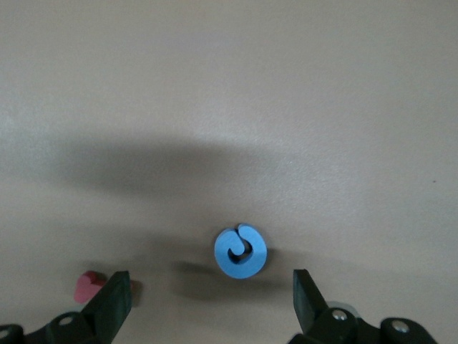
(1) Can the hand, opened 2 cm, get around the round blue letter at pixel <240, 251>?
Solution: No
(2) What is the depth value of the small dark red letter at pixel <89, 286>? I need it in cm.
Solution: Estimated at 16.4 cm.
